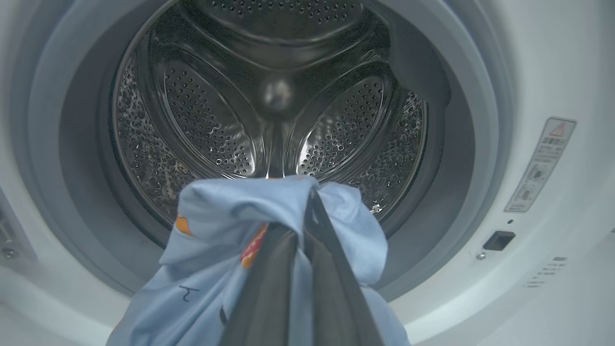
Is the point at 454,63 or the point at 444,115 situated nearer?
the point at 454,63

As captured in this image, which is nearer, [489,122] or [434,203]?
[489,122]

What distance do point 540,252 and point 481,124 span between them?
161 millimetres

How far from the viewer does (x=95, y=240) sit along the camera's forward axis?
0.175 meters

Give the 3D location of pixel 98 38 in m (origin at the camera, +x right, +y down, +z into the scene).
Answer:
(-0.106, -0.067, 0.116)

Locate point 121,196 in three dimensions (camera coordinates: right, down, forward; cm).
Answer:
(-17.4, 2.8, 22.1)

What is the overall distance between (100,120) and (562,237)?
39.6 centimetres

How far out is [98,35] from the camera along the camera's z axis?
11.4 cm

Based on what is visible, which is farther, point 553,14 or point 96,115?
point 96,115

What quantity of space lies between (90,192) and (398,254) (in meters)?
0.280

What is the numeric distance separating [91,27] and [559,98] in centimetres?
26.2

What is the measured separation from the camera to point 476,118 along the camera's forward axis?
139 millimetres

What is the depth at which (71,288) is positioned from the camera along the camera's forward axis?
201 millimetres

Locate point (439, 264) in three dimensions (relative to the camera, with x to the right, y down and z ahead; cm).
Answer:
(12.8, 9.2, 21.8)

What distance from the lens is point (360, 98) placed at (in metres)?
0.491

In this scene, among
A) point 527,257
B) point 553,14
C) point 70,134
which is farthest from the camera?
point 527,257

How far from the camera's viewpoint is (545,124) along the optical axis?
0.143 meters

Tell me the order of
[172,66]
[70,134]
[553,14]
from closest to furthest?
1. [553,14]
2. [70,134]
3. [172,66]

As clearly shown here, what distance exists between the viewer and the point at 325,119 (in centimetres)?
51.0

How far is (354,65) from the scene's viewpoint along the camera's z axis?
44.9cm

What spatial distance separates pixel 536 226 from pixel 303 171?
419 mm

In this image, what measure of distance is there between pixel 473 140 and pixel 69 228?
28.8 centimetres

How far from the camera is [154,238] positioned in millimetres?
253
